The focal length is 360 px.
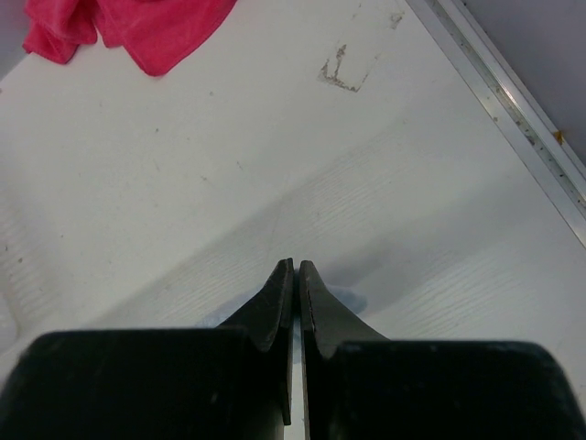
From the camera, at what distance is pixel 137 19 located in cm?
39.2

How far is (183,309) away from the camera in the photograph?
0.395 m

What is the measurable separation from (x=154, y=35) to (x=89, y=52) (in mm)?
96

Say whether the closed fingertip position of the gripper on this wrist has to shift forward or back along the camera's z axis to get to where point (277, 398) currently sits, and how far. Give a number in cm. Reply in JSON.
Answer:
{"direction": "back", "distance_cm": 9.0}

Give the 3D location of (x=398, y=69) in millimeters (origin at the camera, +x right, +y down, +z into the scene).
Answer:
(94, -149, 341)

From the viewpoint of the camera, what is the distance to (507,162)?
1.052 ft

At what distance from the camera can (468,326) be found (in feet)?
1.081

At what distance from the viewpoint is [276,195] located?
0.370 m

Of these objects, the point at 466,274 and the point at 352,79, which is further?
the point at 352,79

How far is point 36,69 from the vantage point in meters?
0.440

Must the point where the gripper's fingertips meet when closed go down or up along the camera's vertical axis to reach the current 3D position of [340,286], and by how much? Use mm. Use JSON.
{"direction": "down", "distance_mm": 42}

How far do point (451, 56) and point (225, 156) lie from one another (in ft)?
0.797

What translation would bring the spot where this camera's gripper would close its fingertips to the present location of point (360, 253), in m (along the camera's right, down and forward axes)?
(0.060, 0.009, 0.201)

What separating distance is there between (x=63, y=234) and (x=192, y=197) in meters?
0.179

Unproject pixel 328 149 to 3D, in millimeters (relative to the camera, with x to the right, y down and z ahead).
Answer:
(28, -75, 357)

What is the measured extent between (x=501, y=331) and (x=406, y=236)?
0.119 metres

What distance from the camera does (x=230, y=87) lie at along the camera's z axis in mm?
381

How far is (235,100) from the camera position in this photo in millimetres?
379

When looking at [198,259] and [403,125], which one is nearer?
[403,125]

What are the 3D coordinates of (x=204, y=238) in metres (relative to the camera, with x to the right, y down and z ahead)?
(-0.103, 0.014, 0.389)

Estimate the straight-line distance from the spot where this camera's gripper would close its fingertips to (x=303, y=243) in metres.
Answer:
0.214

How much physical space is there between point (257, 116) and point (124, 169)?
170 millimetres

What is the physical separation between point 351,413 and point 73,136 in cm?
49.8

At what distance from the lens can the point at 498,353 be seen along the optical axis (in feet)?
0.107

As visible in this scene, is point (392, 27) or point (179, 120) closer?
point (392, 27)
